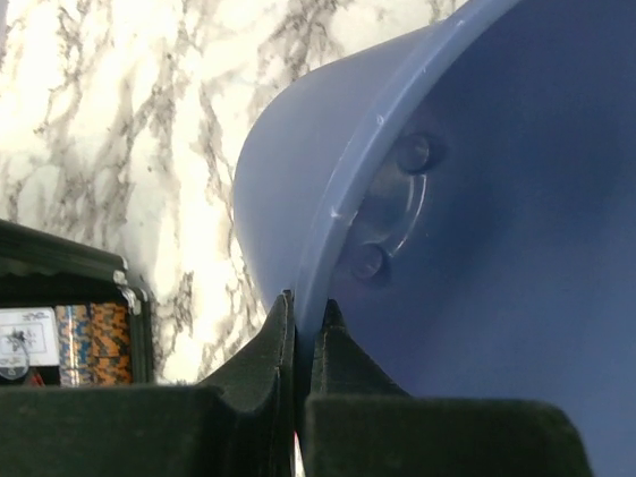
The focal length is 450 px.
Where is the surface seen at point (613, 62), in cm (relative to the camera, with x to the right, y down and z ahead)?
(11.9, -7.1, 17.6)

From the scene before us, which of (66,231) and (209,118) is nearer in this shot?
(209,118)

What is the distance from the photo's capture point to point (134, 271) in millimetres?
507

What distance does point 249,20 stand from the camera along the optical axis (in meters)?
0.473

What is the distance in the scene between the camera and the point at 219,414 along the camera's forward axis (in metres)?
0.042

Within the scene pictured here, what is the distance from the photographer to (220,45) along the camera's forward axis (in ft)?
1.579

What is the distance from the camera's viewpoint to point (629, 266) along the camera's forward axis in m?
0.212

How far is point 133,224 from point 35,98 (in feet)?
0.667

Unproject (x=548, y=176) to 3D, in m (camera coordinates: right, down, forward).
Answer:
(0.114, -0.031, 0.217)

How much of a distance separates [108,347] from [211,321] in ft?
0.351

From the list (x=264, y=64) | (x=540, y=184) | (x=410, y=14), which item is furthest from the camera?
(x=264, y=64)

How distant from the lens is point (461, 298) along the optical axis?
0.234 metres

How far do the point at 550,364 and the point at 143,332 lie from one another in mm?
405

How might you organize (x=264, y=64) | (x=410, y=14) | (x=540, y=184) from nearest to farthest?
(x=540, y=184)
(x=410, y=14)
(x=264, y=64)

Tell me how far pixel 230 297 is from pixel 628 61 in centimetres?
39.6

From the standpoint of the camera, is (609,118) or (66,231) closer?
(609,118)

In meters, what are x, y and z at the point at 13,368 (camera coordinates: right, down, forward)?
(-0.351, 0.150, 0.512)

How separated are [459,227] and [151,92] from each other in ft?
1.326

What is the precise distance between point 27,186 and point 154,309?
22.5 cm

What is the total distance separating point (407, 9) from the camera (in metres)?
0.433

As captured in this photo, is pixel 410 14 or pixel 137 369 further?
pixel 137 369

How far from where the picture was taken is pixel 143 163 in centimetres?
50.5

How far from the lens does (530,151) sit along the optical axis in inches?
8.39
